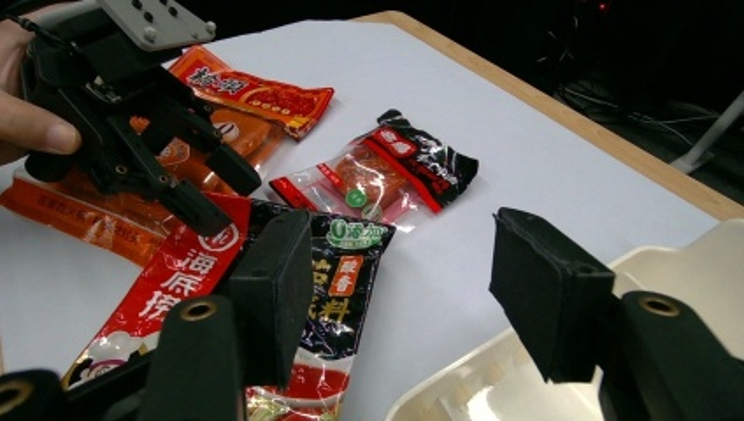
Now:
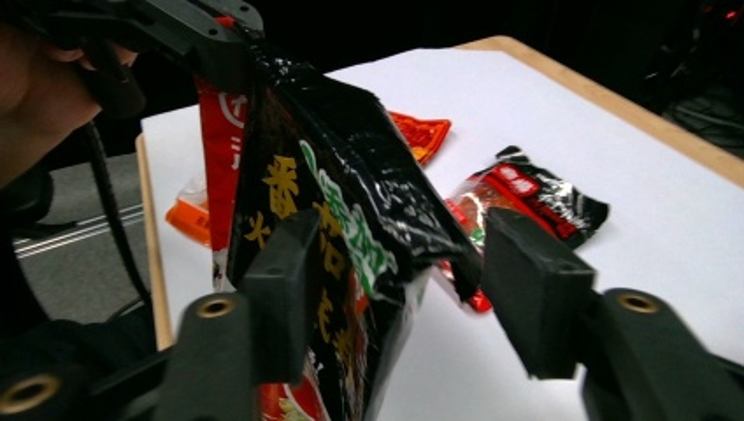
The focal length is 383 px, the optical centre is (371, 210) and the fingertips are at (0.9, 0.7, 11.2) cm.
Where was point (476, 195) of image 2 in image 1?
[355, 158]
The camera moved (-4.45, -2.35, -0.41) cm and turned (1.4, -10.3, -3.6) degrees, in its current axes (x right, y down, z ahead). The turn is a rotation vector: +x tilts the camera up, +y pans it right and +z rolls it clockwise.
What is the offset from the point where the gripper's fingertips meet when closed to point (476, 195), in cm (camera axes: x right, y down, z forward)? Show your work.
Match in image 1: (355, 158)
Lens distortion: small
Without the rotation = (355, 158) rotated by (-1.4, 10.3, 3.6) degrees = (427, 168)
Disparity in x = 427 − 476 = -49 px
Pixels from centre = 427 − 371 = 56 px
Depth = (focal length × move right − pixels from centre × move ahead) / disparity = (383 × (-4.45) − 56 × (-0.41)) / (-49) = (-1704.35 − (-22.96)) / (-49) = -1681.39 / (-49) = 34.3 cm
Right of the camera = (x − centre x) × depth / focal length = (476 − 371) × 34.3 / 383 = 9.4 cm
Down from the camera = (y − centre y) × depth / focal length = (195 − 210) × 34.3 / 383 = -1.3 cm
From the fingertips = (right, down, depth) − fingertips = (9.4, -1.3, 34.3) − (0.9, 0.7, 11.2) = (8.5, -2.0, 23.1) cm
Would the fingertips close on that exact spot? no
